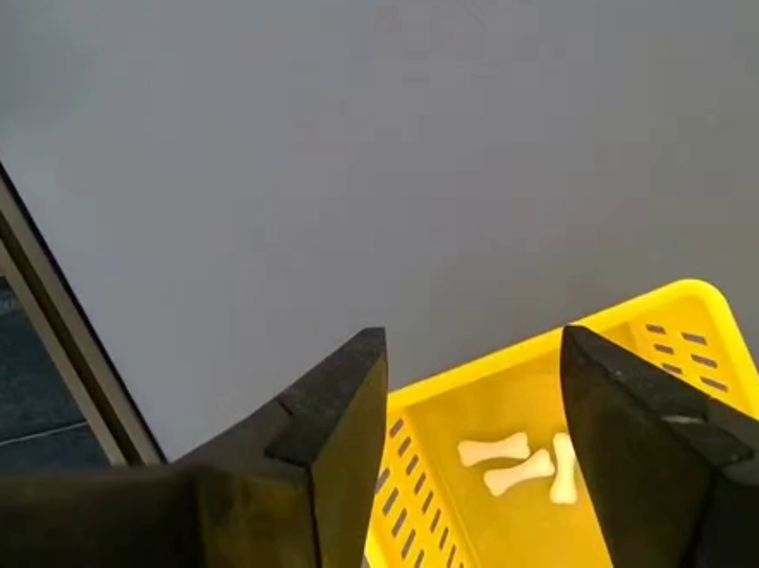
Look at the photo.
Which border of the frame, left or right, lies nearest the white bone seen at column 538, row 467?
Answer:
Right
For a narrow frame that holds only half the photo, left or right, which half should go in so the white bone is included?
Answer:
Right
